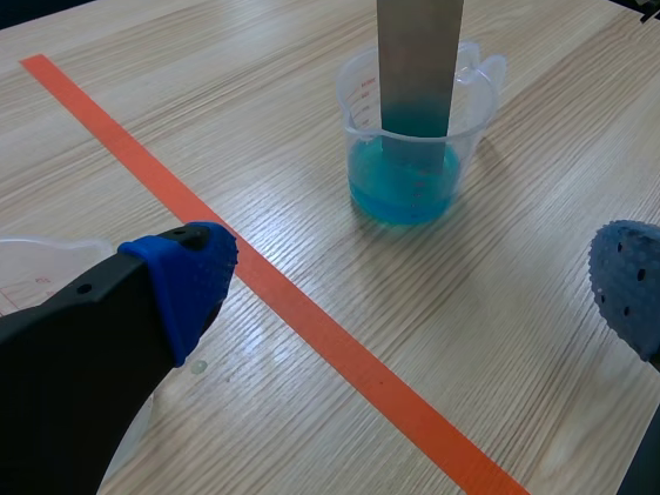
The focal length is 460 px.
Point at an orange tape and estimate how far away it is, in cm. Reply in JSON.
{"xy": [429, 430], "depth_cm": 22.8}
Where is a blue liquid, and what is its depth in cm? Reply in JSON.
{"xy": [401, 192], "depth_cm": 28.4}
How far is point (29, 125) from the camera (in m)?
0.350
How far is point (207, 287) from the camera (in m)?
0.097
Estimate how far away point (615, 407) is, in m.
0.241
